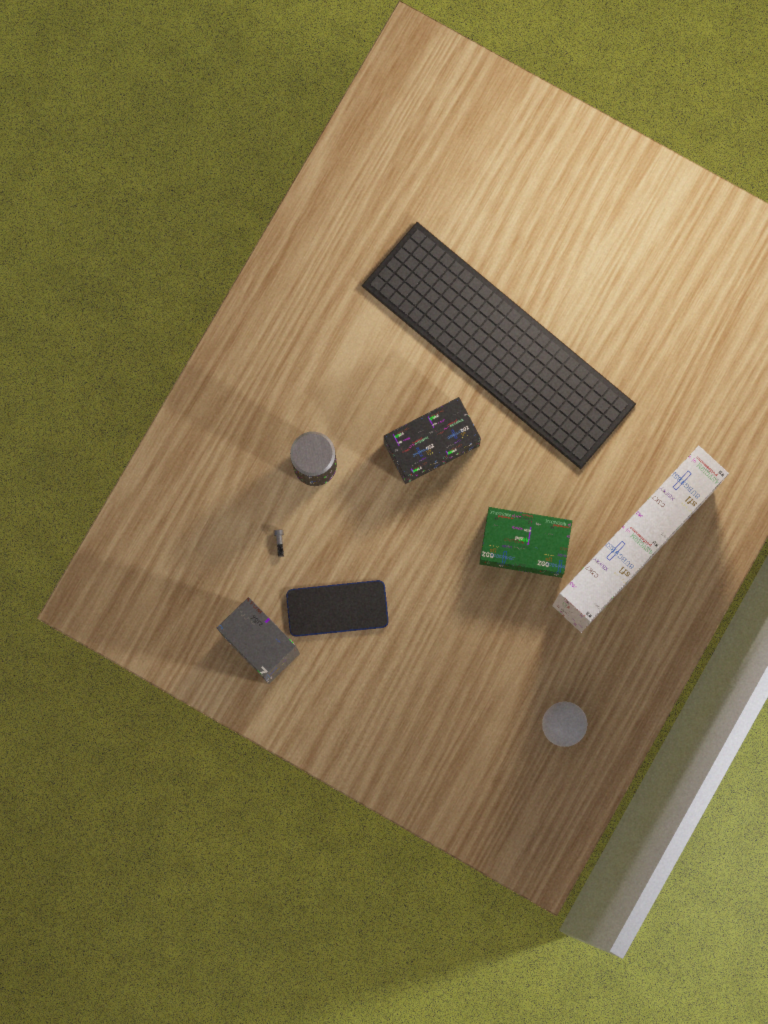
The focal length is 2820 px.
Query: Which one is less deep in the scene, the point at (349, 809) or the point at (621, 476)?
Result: point at (621, 476)
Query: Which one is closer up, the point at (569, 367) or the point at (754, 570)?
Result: point at (569, 367)
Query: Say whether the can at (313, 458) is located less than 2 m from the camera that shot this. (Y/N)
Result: N
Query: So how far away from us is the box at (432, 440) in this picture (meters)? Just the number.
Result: 4.18
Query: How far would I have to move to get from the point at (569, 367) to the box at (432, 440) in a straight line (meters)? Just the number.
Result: 0.25
